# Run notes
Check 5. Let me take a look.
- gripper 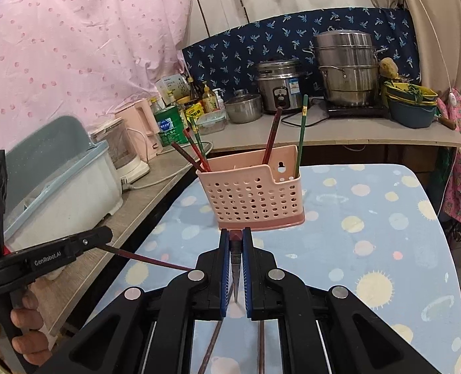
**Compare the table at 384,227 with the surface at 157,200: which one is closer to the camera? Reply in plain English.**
Of the two, the table at 384,227 and the surface at 157,200, the one nearest the camera is the table at 384,227.

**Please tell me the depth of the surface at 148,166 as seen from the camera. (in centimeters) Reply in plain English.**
The scene depth at the surface at 148,166 is 67.6 centimeters.

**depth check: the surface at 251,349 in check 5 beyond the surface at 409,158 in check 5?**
no

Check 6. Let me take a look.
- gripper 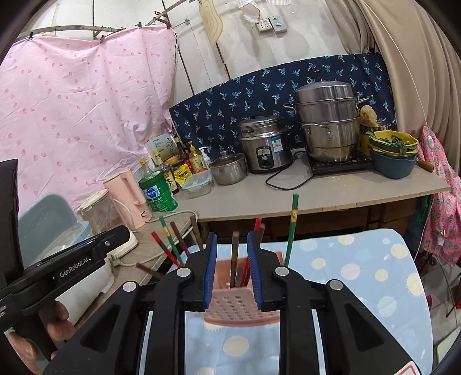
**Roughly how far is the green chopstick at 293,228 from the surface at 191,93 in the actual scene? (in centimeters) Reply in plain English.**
In the real scene, the green chopstick at 293,228 and the surface at 191,93 are separated by 121.4 centimeters, point to point.

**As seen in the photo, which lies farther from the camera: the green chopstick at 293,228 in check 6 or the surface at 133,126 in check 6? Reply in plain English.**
Between the green chopstick at 293,228 in check 6 and the surface at 133,126 in check 6, the greater distance from the camera belongs to the surface at 133,126 in check 6.

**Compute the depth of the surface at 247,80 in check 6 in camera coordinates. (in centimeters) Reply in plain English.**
The surface at 247,80 in check 6 lies at roughly 87.6 centimeters from the camera.

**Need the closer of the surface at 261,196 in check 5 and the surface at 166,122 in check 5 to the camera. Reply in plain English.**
Between the surface at 261,196 in check 5 and the surface at 166,122 in check 5, the lens is nearest to the surface at 261,196 in check 5.

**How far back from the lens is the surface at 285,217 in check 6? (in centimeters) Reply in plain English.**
The picture puts the surface at 285,217 in check 6 at a depth of 66.1 centimeters.

